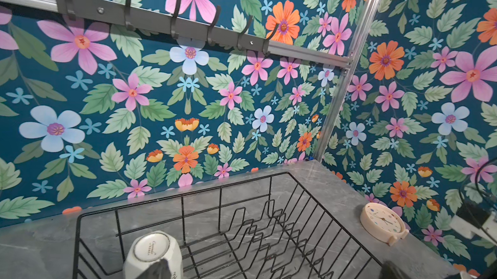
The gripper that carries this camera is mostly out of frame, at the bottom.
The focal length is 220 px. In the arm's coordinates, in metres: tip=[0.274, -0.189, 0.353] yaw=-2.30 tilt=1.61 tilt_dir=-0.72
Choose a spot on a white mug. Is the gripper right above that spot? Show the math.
White mug: at (152, 253)
Spot straight below the gripper: below the picture
Error right in the picture ≈ -0.128 m
Error up in the picture ≈ 0.159 m
Picture right, in the arm's axes = (cos(yaw), sin(yaw)) = (cos(-2.30), sin(-2.30)) = (-0.666, -0.746)
Picture up, in the arm's axes = (-sin(yaw), cos(yaw)) = (0.746, -0.666)
Move = error right · picture right + error up · picture up = -0.128 · (-0.666, -0.746) + 0.159 · (0.746, -0.666) = (0.204, -0.010) m
Goal = tip + move = (0.274, -0.189) + (0.204, -0.010) = (0.478, -0.199) m
Distance to move = √(0.204² + (-0.010)²) = 0.204 m
Lined up (within 0.02 m)? 0.204 ≥ 0.02, so no
